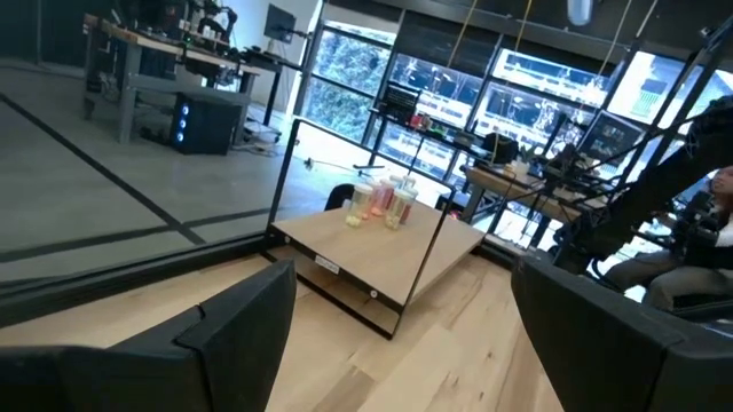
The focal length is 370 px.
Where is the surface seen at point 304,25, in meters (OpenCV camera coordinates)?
(-0.777, -2.162, 4.348)

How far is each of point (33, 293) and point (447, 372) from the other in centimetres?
37.5

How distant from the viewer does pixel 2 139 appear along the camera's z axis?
2.099 metres

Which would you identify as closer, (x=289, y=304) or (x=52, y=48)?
(x=289, y=304)

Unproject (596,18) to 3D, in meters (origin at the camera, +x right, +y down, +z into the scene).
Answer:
(2.119, -1.784, 3.437)

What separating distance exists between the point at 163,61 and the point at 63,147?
1.012 m

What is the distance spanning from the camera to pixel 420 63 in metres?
4.000

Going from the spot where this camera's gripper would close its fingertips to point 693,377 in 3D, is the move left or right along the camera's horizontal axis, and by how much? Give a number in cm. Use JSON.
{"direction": "right", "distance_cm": 3.5}

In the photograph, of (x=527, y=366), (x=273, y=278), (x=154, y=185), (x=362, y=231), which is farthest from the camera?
(x=154, y=185)

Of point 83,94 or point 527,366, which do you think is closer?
point 527,366

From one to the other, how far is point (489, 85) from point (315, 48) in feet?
6.919

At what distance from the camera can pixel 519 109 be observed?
3699 millimetres

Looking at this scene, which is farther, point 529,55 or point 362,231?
point 529,55

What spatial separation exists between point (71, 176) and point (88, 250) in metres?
0.754

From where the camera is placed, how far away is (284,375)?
12.16 inches

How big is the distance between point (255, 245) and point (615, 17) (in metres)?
4.126

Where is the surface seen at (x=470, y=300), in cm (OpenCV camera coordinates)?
(15.3, 13.9, 56.5)

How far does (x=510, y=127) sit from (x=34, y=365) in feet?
13.329

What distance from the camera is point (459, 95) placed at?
391.3 cm

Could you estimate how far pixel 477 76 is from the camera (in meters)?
3.843

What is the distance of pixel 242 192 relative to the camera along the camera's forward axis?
2.606 meters

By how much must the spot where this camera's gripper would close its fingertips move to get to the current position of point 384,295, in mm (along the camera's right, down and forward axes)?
(6, 76, 298)

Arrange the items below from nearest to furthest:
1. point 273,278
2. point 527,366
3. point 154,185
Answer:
point 273,278
point 527,366
point 154,185

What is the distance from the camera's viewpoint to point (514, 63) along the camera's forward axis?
12.076ft

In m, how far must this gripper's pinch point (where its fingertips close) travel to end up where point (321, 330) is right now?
0.304

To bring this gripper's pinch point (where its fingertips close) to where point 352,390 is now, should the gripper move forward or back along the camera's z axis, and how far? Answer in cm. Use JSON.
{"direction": "forward", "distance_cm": 21.5}

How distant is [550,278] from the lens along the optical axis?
8.6 cm
